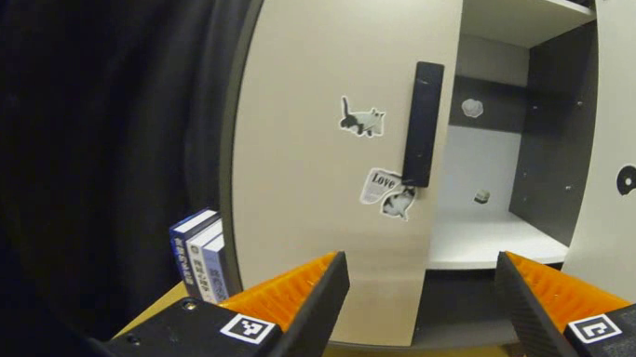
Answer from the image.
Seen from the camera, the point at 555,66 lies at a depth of 380 mm.
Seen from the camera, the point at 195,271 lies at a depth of 527 mm.
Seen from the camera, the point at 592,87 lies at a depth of 275 mm.
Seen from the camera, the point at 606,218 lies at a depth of 245 mm.
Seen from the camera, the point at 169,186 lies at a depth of 786 mm.
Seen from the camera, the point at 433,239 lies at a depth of 450 mm.
